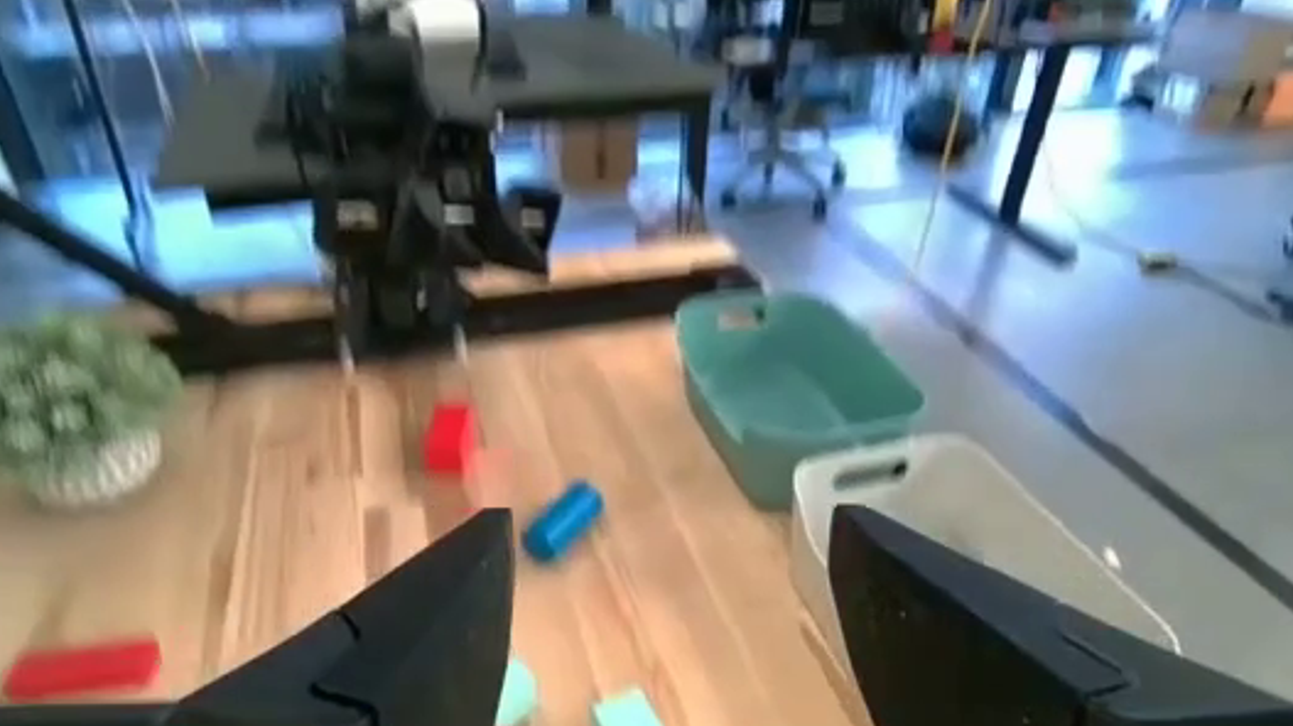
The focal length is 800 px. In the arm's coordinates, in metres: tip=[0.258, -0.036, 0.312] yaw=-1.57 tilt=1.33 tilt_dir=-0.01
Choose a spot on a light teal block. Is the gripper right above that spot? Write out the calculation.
Light teal block: at (523, 690)
Where the gripper would land: below the picture
Gap right in the picture ≈ -0.051 m
Gap up in the picture ≈ 0.195 m
Picture right, in the arm's axes = (cos(yaw), sin(yaw)) = (cos(-1.57), sin(-1.57)) = (0.001, -1.000)
Picture up, in the arm's axes = (-sin(yaw), cos(yaw)) = (1.000, 0.001)
Move = gap right × picture right + gap up × picture up = -0.051 × (0.001, -1.000) + 0.195 × (1.000, 0.001) = (0.195, 0.051) m
Target = tip + move = (0.258, -0.036) + (0.195, 0.051) = (0.453, 0.015) m
Distance to move = √(0.195² + 0.051²) = 0.202 m
Lined up (within 0.02 m)? 0.202 ≥ 0.02, so no
